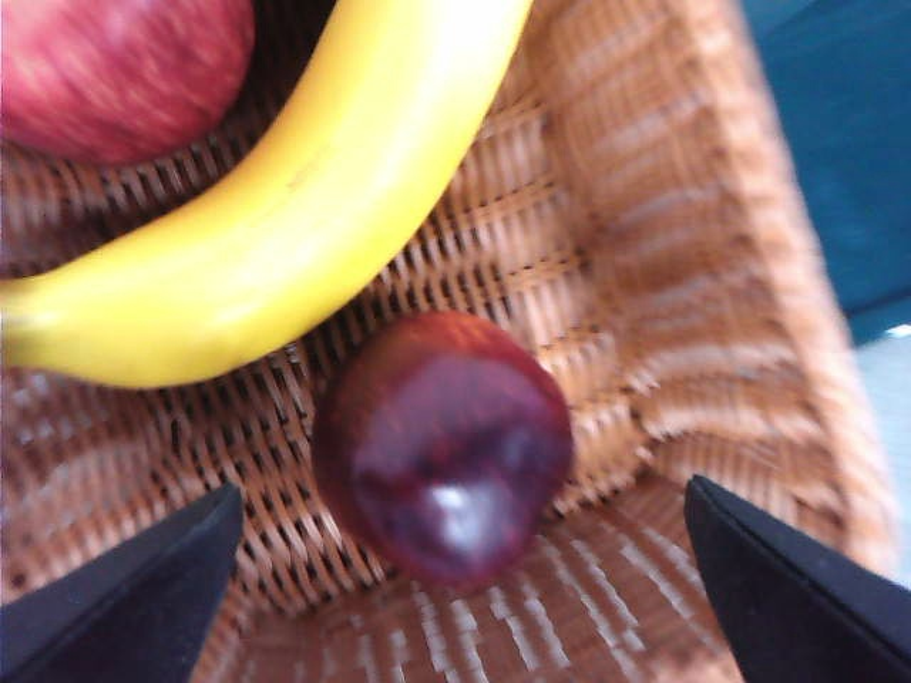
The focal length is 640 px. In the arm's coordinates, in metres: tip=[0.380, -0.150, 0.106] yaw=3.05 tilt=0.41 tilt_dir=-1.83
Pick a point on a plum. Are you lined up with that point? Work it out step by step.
Plum: pixel (446, 448)
Going straight down, the gripper lands at: (468, 490)
Offset right in the picture ≈ -0.005 m
Offset up in the picture ≈ 0.008 m
Picture right, in the arm's axes = (cos(yaw), sin(yaw)) = (cos(3.05), sin(3.05)) = (-0.996, 0.091)
Picture up, in the arm's axes = (-sin(yaw), cos(yaw)) = (-0.091, -0.996)
Move = offset right · picture right + offset up · picture up = -0.005 · (-0.996, 0.091) + 0.008 · (-0.091, -0.996) = (0.004, -0.008) m
Goal = tip + move = (0.380, -0.150) + (0.004, -0.008) = (0.384, -0.158) m
Distance to move = √(0.004² + (-0.008)²) = 0.009 m
Lined up (within 0.02 m)? 0.009 < 0.02, so yes
